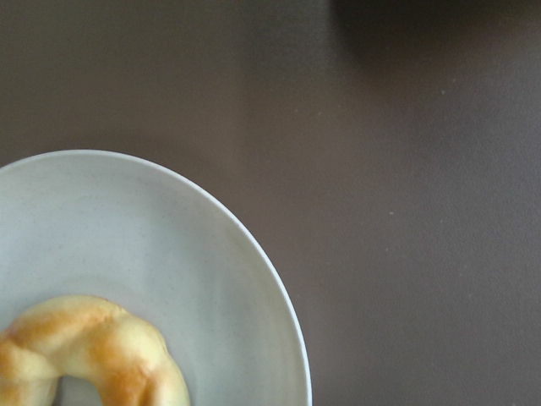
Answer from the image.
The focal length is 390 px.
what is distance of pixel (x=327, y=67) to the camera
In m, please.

~0.181 m

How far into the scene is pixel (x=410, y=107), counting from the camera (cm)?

~17.4 cm

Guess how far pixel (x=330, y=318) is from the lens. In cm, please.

~17.6 cm

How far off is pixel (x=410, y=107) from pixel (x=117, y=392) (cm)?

~17.7 cm

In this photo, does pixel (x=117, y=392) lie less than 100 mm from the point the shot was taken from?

no

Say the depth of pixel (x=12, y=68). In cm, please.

~20.8 cm

